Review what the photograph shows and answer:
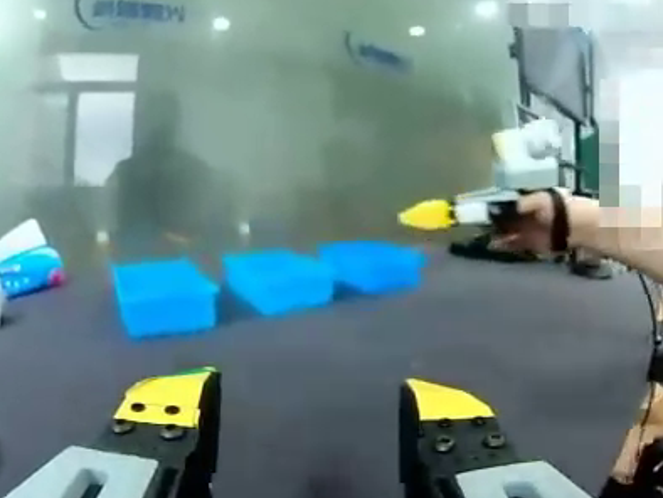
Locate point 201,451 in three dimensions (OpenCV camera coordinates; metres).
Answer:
(-0.032, 0.051, 0.075)

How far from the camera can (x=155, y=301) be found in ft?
1.18

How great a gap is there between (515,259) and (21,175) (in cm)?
107.0

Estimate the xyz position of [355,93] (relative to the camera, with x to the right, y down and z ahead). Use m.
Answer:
(0.064, -0.388, 0.836)

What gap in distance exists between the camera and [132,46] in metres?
0.53

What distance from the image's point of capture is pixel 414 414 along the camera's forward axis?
3.52 inches

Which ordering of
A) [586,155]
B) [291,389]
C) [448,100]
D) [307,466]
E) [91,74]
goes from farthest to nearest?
[586,155], [448,100], [91,74], [291,389], [307,466]

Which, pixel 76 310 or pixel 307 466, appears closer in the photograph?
pixel 307 466

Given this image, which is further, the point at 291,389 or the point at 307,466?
the point at 291,389

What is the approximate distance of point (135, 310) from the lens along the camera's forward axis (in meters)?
0.35

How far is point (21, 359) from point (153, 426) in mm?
359

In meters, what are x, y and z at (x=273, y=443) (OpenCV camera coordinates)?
(-0.039, 0.137, 0.223)

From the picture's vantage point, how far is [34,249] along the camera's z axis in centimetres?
44.2

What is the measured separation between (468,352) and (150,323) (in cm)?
35.2

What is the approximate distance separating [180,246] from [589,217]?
2.239 feet

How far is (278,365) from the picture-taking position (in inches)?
13.21

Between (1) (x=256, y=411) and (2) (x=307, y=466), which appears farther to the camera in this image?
(1) (x=256, y=411)

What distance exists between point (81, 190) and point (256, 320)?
16.72 inches

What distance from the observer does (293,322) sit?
0.45m

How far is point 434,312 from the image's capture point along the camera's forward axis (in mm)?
480

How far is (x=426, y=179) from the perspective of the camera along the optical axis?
3.346 feet

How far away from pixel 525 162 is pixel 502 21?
4.388 ft

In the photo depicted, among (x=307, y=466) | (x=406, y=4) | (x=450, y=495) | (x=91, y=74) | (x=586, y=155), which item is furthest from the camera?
(x=586, y=155)
